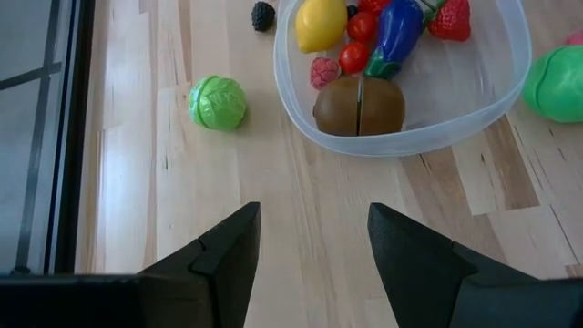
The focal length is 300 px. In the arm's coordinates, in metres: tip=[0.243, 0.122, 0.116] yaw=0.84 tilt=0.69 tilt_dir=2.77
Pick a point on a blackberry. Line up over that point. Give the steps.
Blackberry: at (262, 15)
Where the gripper would land: (355, 237)
Gap right in the picture ≈ -0.077 m
Gap up in the picture ≈ 0.218 m
Picture right, in the arm's axes = (cos(yaw), sin(yaw)) = (cos(0.84), sin(0.84)) = (0.667, 0.745)
Picture up, in the arm's axes = (-sin(yaw), cos(yaw)) = (-0.745, 0.667)
Move = gap right × picture right + gap up × picture up = -0.077 × (0.667, 0.745) + 0.218 × (-0.745, 0.667) = (-0.214, 0.088) m
Target = tip + move = (0.243, 0.122) + (-0.214, 0.088) = (0.029, 0.210) m
Distance to move = √((-0.214)² + 0.088²) = 0.231 m
Lined up to begin with (within 0.02 m)? 0.231 ≥ 0.02, so no
